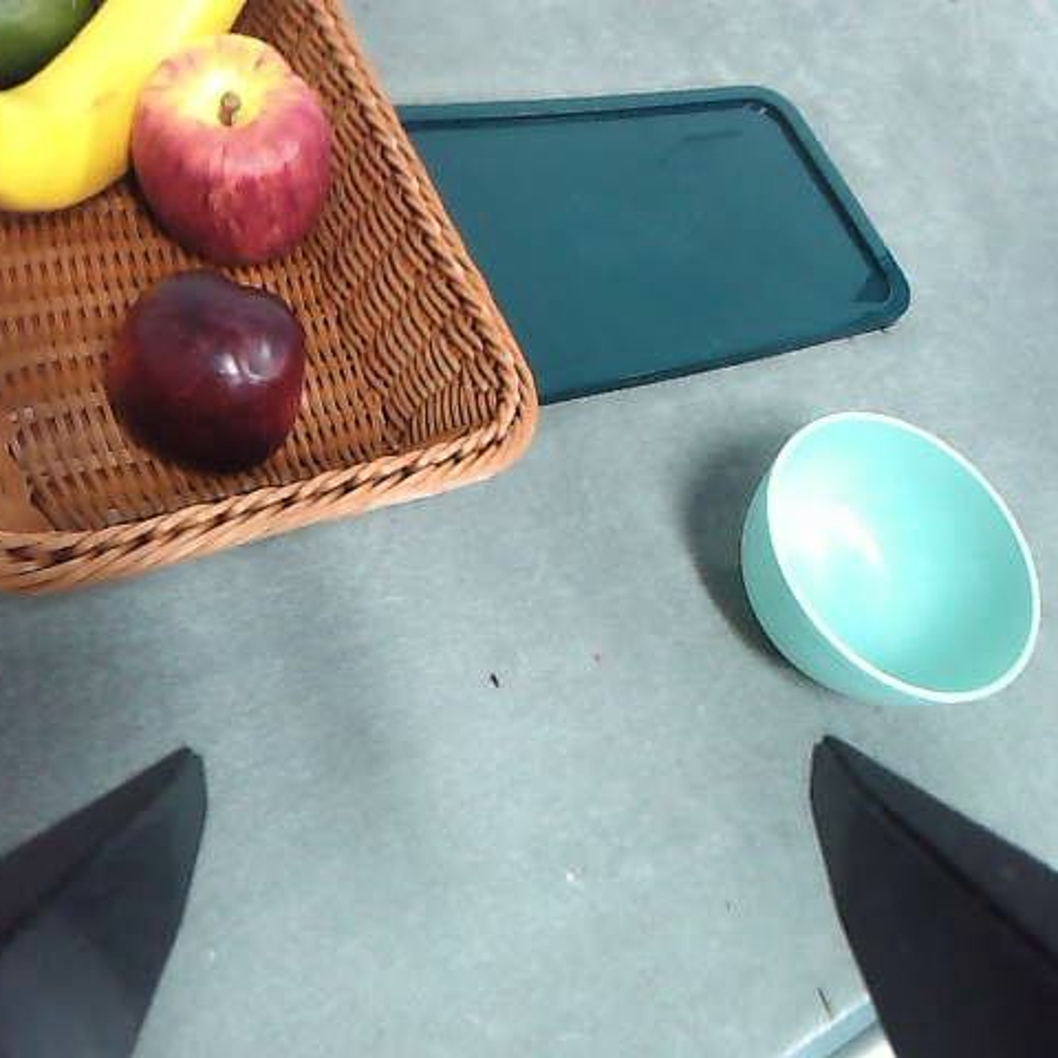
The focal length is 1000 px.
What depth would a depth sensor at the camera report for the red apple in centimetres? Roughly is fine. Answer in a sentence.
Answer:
The distance between the camera and the red apple comes out to 34cm.
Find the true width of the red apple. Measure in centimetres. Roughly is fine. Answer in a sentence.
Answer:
Side to side, the width of the red apple is about 7cm.
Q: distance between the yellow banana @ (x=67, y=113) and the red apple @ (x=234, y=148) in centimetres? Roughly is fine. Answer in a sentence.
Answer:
A string stretched from the yellow banana to the red apple would measure 6cm.
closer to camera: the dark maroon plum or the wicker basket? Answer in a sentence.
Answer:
Between the wicker basket and the dark maroon plum, the nearer to the camera turns out to be the dark maroon plum.
